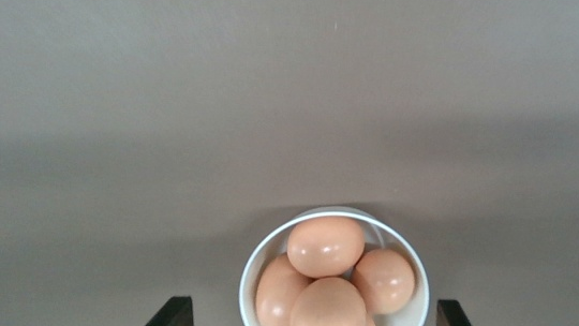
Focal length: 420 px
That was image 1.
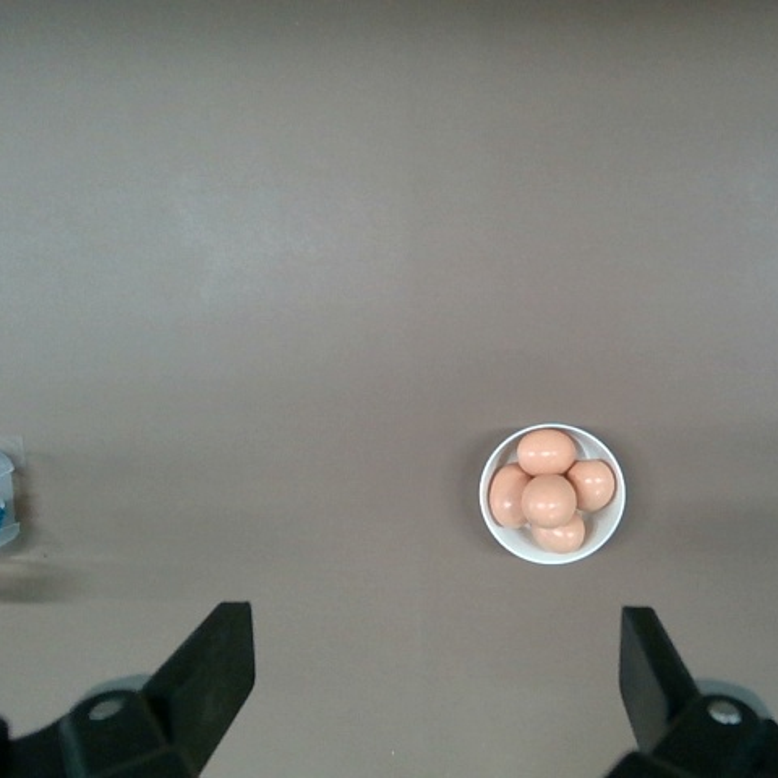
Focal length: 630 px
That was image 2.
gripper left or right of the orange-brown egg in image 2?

left

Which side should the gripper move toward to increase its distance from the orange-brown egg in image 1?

left

